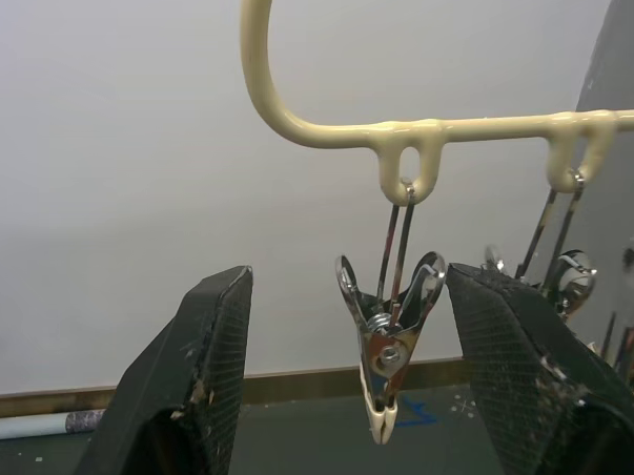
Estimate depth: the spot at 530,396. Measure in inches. 2.6 in
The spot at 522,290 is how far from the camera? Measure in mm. 79 mm
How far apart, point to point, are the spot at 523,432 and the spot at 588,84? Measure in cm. 90.0 cm
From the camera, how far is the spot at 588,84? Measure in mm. 764 mm
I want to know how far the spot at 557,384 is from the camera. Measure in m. 0.060 m
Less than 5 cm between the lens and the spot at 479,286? no
